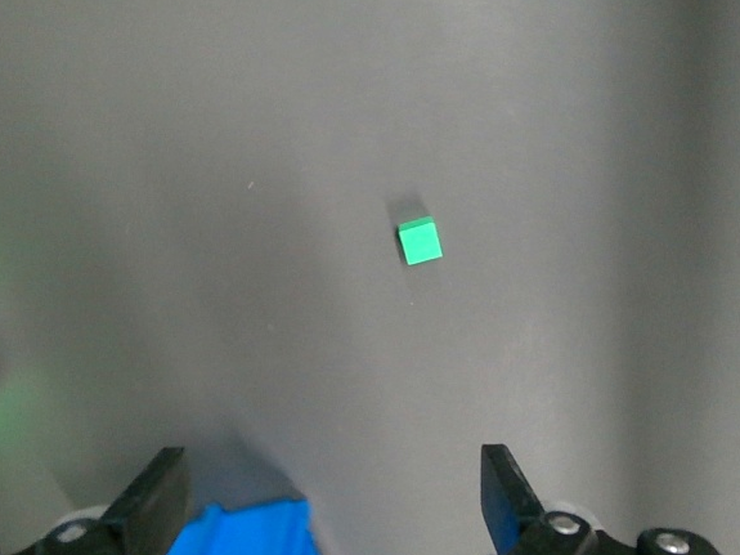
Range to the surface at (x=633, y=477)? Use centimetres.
61.9
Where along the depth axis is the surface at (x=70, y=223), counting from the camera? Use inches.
21.0
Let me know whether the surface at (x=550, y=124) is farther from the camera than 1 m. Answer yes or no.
No.
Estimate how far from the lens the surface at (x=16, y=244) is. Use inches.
21.4
